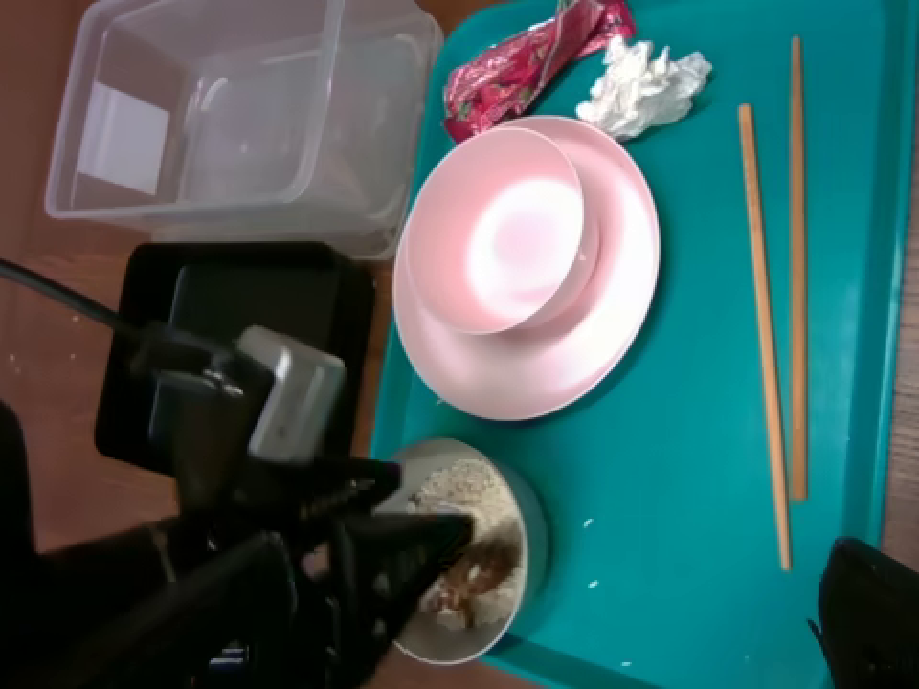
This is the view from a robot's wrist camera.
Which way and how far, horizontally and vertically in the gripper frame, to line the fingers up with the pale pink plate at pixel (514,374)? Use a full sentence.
To line the gripper up with the pale pink plate at pixel (514,374) in its own frame, it should move 1.0 inches left and 4.0 inches down.

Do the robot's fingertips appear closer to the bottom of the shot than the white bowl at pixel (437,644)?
No.

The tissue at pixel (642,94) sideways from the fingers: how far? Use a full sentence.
Taken left-right from the claw, the tissue at pixel (642,94) is located 1.8 inches right.

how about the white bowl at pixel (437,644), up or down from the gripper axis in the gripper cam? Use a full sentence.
For the fingers to point right at the white bowl at pixel (437,644), the wrist-cam view says move down.

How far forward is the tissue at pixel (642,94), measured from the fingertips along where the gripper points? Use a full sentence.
The fingertips would come level with the tissue at pixel (642,94) after a forward move of 11.7 inches.

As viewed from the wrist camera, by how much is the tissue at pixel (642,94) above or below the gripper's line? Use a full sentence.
In the end effector frame, the vertical misalignment between the approach axis and the tissue at pixel (642,94) is 2.1 inches up.

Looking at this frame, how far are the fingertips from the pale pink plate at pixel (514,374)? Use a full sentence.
Measured from the fingertips, the pale pink plate at pixel (514,374) is 11.0 inches away.

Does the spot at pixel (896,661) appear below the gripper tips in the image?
Yes.

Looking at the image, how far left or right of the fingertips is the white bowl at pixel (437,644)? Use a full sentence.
To line the gripper up with the white bowl at pixel (437,644), it needs to move 2.6 inches left.

